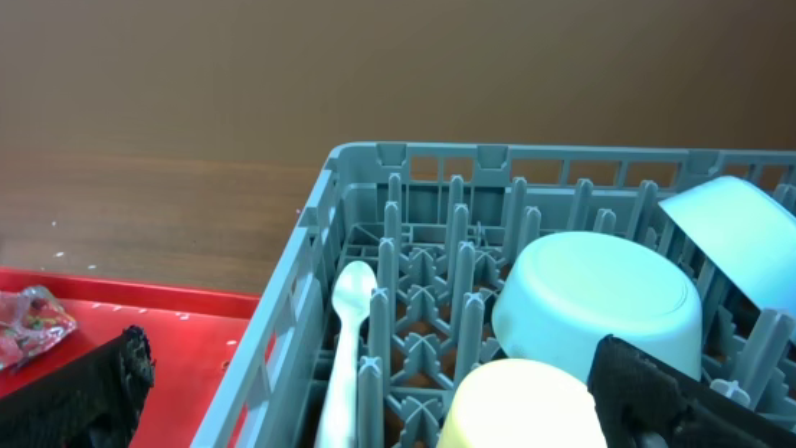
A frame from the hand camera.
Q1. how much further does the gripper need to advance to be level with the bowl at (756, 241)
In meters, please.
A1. 0.165 meters

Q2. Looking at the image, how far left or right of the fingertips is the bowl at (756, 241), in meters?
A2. Right by 0.227 meters

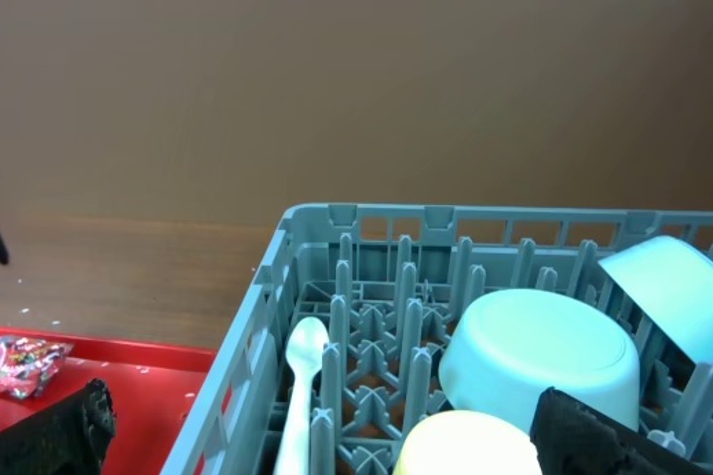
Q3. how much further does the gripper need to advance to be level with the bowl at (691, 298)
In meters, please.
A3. 0.165 meters

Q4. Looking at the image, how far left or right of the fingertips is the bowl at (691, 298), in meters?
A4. Right by 0.227 meters

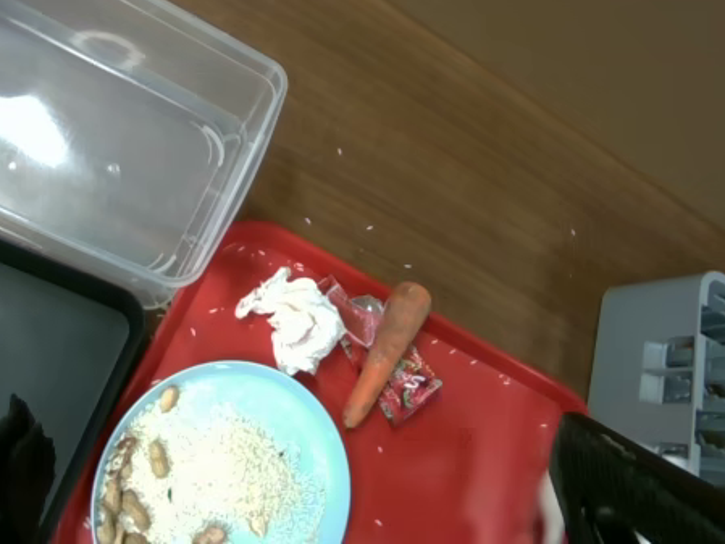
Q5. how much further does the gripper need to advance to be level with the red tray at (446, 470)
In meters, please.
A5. 0.250 meters

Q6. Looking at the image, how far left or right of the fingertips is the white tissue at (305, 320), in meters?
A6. Right by 0.003 meters

